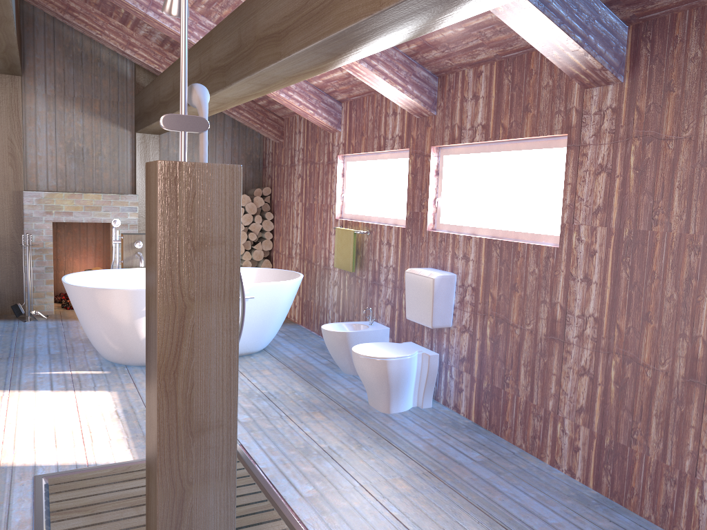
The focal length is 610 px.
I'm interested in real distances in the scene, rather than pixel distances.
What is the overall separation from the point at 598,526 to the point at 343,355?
2332 millimetres

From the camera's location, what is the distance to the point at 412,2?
6.04 ft

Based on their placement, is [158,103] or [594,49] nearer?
[594,49]

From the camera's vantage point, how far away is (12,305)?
20.3ft

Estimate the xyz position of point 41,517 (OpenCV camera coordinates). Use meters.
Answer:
(-1.31, 1.06, 2.56)

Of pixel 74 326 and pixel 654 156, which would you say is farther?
pixel 74 326

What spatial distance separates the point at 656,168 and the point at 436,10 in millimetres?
1364

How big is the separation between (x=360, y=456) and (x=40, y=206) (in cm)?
477

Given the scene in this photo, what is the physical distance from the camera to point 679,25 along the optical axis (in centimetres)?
256

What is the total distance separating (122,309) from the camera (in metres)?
4.49

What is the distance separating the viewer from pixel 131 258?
5.59 m

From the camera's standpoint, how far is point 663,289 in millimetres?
2651

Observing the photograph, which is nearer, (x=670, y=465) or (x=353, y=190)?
(x=670, y=465)

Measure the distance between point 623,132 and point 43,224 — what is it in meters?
5.72

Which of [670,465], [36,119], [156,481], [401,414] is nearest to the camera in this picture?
[156,481]

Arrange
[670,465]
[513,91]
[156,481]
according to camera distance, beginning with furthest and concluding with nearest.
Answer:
[513,91]
[670,465]
[156,481]

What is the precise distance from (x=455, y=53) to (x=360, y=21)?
1.81 metres

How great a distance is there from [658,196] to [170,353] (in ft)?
6.97

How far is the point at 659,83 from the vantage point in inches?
104

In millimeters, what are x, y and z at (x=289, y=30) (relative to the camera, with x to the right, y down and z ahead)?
(-276, -1012, 2644)

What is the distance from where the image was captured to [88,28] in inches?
233

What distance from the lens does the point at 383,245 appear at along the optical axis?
4.87 m

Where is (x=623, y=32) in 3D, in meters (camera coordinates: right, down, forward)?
(1.23, -1.05, 2.78)
